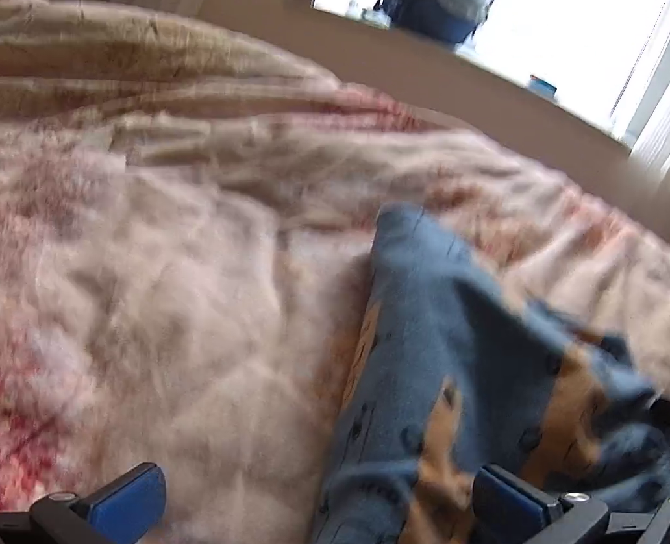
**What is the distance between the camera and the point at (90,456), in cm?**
~14.6 cm

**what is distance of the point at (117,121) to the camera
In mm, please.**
~337 mm

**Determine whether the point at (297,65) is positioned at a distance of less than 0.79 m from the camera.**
yes

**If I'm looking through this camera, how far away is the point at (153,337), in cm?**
~19.6 cm

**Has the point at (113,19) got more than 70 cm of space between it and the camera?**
no

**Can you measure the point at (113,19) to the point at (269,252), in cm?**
~33.4 cm

